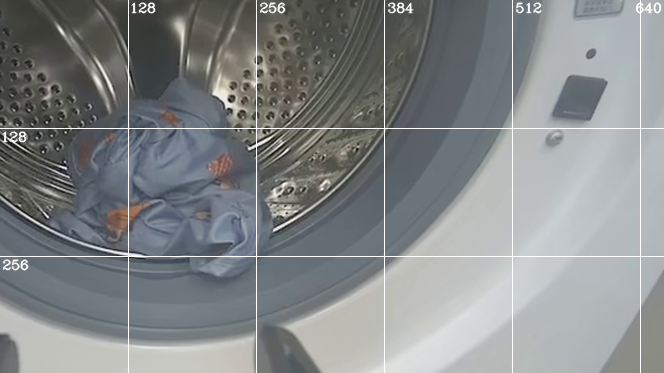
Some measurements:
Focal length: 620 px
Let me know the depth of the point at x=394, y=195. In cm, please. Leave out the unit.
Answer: 35.3
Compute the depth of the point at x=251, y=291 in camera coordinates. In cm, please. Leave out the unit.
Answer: 34.9
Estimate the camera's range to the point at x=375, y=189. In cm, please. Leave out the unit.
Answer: 36.9
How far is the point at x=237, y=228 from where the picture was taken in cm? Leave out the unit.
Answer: 36.8
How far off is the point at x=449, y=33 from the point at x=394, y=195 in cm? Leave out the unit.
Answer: 8.6
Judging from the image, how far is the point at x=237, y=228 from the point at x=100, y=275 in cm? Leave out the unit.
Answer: 8.7
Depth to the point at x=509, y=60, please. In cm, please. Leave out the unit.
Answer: 32.4
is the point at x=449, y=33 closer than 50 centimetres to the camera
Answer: yes
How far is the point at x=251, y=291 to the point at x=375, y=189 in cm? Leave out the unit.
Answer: 9.1
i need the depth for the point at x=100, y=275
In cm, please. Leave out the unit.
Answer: 33.5
